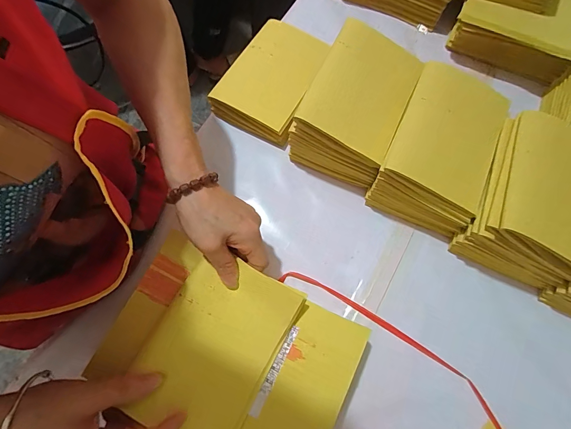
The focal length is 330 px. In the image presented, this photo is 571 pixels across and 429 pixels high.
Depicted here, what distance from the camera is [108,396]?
0.258m

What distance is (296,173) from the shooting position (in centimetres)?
45.7

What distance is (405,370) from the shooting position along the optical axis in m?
0.376

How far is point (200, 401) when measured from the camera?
0.946 ft

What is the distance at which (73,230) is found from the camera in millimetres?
278

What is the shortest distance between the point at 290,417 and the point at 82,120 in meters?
0.292

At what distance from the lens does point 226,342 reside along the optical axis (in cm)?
30.9

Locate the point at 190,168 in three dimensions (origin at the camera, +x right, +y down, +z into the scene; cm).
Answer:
(-8.4, -4.0, 29.3)

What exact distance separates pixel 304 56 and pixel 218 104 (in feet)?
0.462

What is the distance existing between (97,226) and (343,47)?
33.6cm

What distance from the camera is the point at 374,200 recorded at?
0.422 meters

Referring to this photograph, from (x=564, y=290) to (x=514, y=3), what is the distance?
389 mm

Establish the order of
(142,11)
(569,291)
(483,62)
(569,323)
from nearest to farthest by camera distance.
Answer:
1. (142,11)
2. (569,291)
3. (569,323)
4. (483,62)

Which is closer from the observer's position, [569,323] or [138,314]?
[138,314]

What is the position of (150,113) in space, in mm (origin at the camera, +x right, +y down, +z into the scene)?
(-121, -90, 296)

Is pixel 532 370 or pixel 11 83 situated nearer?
pixel 11 83

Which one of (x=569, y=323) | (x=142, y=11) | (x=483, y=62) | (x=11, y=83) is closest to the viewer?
(x=11, y=83)

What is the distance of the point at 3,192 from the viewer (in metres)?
0.189

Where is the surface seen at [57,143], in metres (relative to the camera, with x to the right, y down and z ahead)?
(-0.140, -0.044, 0.204)

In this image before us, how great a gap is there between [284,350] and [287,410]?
0.051 metres

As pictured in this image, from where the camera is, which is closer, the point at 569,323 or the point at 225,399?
the point at 225,399

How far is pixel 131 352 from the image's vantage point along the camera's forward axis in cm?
30.1

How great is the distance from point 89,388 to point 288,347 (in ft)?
0.547
